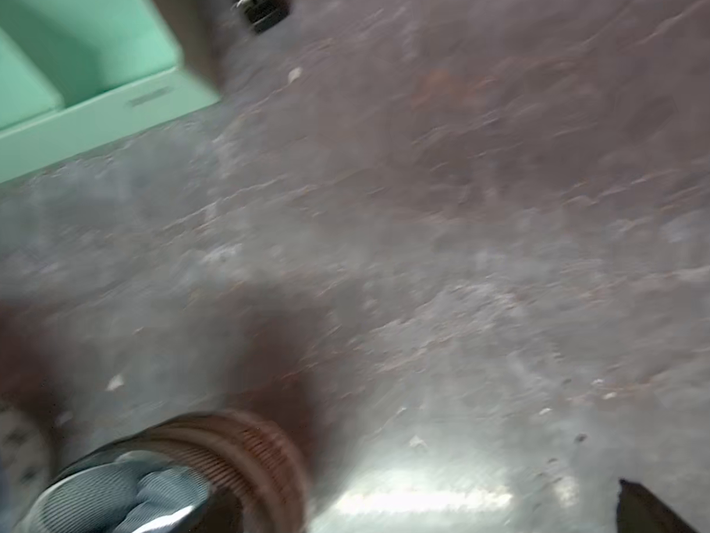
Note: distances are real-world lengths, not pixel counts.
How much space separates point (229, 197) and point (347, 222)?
86 millimetres

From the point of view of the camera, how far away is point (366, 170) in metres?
0.271

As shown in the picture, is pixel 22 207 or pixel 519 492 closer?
pixel 519 492

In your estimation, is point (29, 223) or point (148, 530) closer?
point (148, 530)

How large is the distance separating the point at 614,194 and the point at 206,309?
284 mm

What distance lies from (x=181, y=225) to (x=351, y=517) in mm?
223

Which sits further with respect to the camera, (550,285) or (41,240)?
(41,240)

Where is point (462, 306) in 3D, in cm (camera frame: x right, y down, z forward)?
(7.2, 2.5, 24.9)

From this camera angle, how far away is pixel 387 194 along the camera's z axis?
0.266 meters

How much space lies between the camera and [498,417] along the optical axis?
9.43 inches

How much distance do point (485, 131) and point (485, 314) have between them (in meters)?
0.112

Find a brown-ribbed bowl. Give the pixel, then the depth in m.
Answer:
(264, 459), 0.204 m

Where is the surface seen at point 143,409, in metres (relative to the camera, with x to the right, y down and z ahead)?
(-0.146, 0.096, 0.306)

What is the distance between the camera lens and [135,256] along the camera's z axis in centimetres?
31.3

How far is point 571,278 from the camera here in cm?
23.2

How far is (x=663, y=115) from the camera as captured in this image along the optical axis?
0.728 feet

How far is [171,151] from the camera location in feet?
1.016

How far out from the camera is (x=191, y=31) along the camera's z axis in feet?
0.916

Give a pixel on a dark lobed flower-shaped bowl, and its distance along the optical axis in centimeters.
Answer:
(113, 501), 21.5 centimeters
